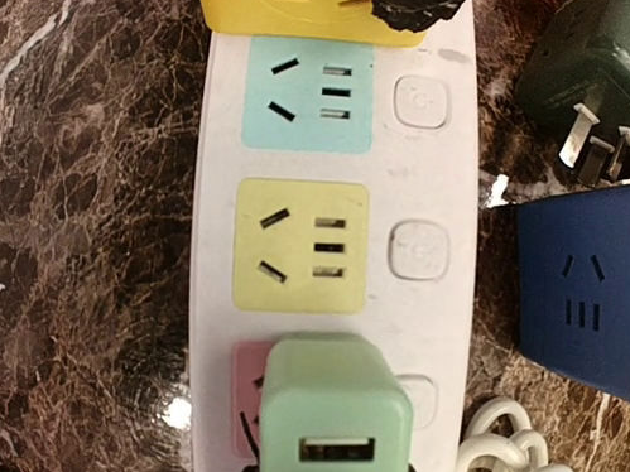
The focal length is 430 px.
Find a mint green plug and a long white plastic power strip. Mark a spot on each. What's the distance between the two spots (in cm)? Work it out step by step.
Mint green plug: pixel (335, 405), depth ≈ 6.4 cm
Long white plastic power strip: pixel (416, 169), depth ≈ 11.0 cm
Difference across the image ≈ 5.0 cm
Depth difference = 11.0 - 6.4 = 4.6 cm
Distance = √(difference across the image² + depth difference²) = √(5.0² + 4.6²) = 6.8 cm
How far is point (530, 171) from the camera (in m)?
0.149
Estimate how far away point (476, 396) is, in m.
0.148
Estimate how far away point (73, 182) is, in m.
0.131
